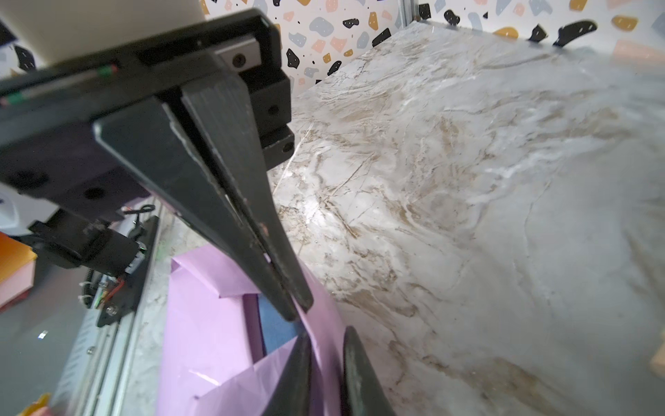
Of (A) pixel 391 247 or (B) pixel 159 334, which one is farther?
(B) pixel 159 334

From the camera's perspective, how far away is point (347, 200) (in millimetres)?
323

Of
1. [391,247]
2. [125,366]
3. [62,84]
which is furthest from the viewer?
[125,366]

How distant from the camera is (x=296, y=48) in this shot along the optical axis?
58.8 cm

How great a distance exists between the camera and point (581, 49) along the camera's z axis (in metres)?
0.336

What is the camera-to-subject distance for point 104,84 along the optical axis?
2.76 inches

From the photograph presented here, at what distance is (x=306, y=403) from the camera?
0.207ft

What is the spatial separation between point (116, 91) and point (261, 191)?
0.165 feet

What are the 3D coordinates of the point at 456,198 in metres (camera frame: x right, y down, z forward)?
(0.146, -0.008, 0.263)

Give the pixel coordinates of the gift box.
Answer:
(277,324)

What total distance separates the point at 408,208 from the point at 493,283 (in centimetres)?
10.8

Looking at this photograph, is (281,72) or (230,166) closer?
(230,166)

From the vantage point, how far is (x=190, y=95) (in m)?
0.074

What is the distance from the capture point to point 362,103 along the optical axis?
0.451 meters

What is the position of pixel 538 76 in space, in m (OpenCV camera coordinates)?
(0.292, -0.168, 0.323)

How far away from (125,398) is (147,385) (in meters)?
0.032

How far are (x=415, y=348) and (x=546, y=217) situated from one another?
0.550 ft

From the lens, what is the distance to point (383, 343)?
0.209 metres
